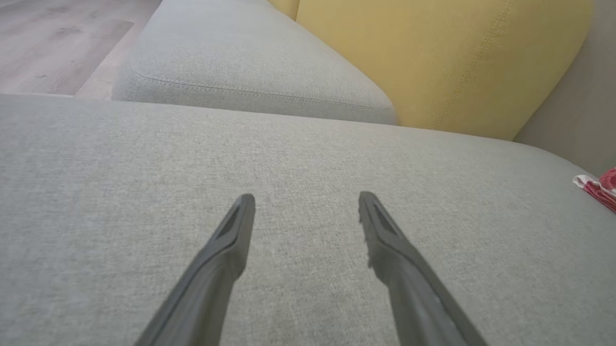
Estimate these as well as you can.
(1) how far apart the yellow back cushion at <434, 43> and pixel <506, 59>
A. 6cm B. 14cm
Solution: B
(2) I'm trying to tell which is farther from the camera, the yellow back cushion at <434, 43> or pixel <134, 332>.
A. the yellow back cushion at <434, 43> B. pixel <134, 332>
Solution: A
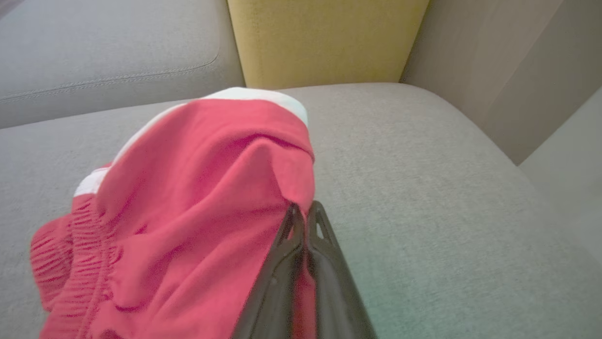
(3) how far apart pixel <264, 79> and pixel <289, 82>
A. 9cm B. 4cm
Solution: B
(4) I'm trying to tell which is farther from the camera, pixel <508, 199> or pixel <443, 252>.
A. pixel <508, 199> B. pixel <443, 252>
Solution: A
